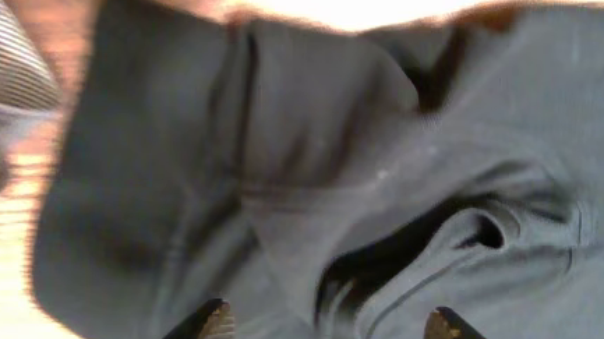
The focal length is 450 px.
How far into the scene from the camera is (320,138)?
0.202 meters

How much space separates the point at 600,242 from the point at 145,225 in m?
0.246

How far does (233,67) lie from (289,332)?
6.17 inches

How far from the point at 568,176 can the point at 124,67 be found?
215 millimetres

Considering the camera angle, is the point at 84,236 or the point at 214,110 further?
the point at 84,236

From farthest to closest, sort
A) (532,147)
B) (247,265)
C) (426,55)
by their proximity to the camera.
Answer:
(247,265) → (532,147) → (426,55)

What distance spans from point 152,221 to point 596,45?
0.709 feet

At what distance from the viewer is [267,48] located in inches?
7.13

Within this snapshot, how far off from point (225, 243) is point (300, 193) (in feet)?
0.151

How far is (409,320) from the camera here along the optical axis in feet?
0.871

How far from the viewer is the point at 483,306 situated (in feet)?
0.869

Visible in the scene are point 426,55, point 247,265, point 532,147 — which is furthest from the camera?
point 247,265

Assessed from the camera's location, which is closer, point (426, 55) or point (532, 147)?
point (426, 55)

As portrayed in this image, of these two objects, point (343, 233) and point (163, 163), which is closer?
point (163, 163)

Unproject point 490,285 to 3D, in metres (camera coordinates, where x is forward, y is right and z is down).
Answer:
(0.257, 0.109, 0.067)

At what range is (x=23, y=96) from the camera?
0.167 m

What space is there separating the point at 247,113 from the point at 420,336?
0.177 m

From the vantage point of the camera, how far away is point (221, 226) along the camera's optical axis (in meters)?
0.222

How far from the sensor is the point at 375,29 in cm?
18.1

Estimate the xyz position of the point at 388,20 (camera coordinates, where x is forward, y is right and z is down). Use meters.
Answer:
(0.179, 0.035, -0.060)

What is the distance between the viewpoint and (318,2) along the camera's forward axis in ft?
0.571

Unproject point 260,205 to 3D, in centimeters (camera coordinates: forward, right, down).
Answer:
(21.7, -1.9, 1.7)

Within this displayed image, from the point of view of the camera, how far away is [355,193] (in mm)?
218
